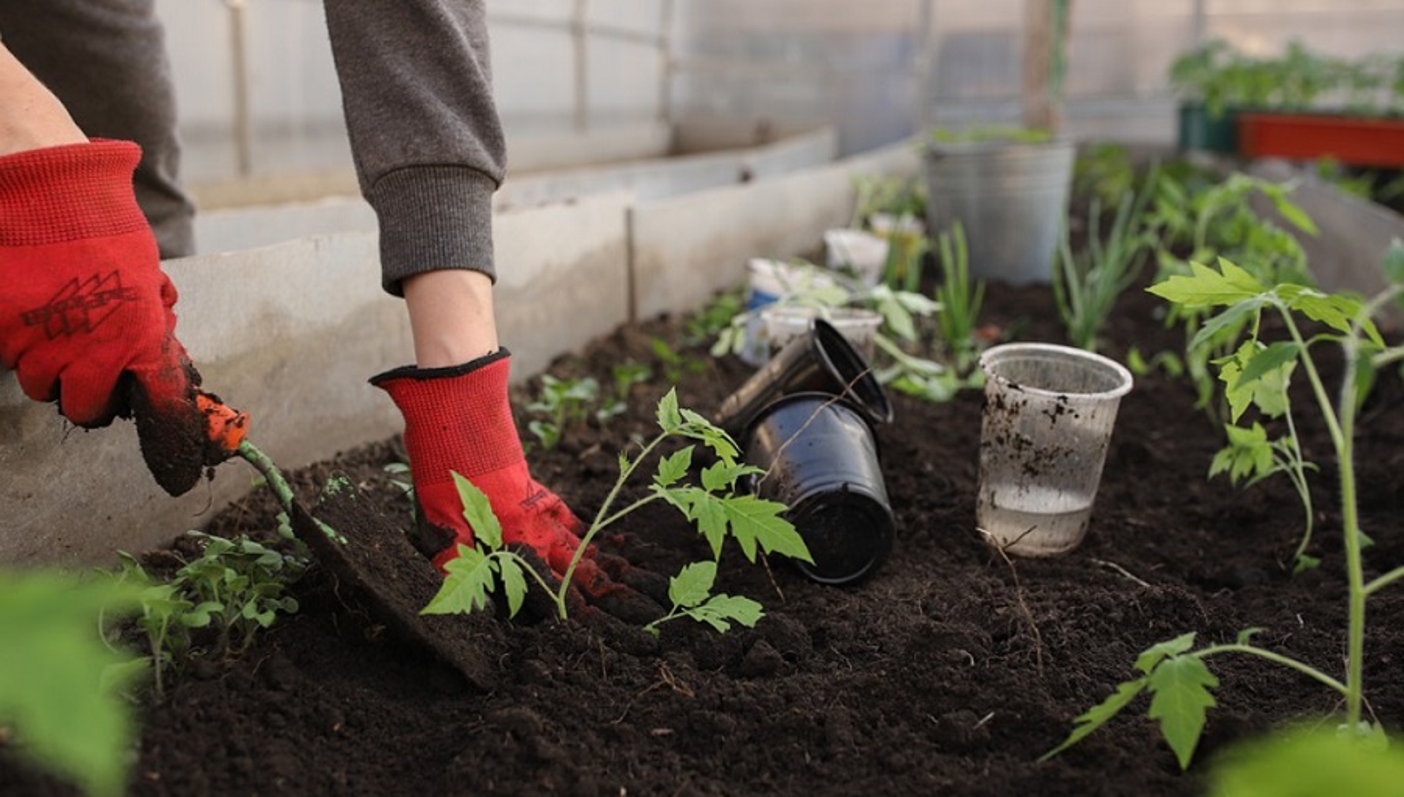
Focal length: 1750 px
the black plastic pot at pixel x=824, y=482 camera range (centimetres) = 92
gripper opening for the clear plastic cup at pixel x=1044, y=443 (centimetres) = 7
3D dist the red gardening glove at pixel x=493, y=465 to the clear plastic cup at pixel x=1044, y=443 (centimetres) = 31
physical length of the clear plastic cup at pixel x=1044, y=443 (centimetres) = 12
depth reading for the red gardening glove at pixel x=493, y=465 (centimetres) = 89
